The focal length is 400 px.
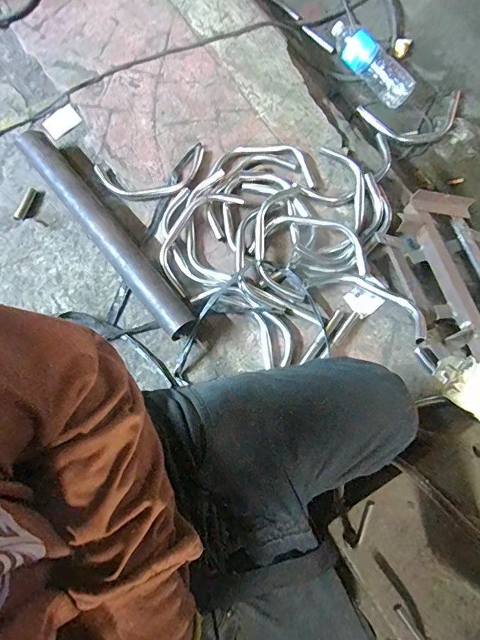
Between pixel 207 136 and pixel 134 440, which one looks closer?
pixel 134 440

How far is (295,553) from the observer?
0.46 m

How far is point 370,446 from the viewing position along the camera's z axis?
480 mm

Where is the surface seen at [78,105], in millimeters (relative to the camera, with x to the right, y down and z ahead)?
(-355, -470, 874)

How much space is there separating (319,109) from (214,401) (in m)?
0.72

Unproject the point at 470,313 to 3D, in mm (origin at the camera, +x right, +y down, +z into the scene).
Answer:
(393, -10, 679)

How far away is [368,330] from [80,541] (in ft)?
2.00

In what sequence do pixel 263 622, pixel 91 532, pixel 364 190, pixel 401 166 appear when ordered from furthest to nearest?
pixel 401 166 > pixel 364 190 > pixel 263 622 > pixel 91 532

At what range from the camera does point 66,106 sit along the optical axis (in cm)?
88.3

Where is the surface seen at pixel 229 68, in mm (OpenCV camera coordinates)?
(-24, -559, 885)

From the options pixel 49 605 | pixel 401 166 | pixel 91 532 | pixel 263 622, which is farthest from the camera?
pixel 401 166

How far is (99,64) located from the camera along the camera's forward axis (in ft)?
2.96

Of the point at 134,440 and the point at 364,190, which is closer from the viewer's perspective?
the point at 134,440

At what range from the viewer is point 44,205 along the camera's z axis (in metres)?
0.85

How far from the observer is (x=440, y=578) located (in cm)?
58.9

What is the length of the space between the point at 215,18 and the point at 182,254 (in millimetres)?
586

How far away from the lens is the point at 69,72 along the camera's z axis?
893 mm

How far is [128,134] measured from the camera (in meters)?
0.86

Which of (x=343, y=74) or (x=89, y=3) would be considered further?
(x=343, y=74)

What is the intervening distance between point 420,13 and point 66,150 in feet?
3.24

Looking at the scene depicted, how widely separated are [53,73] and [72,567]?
1012 mm

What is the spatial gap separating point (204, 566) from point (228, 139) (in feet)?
2.55

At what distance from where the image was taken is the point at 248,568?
0.44 m
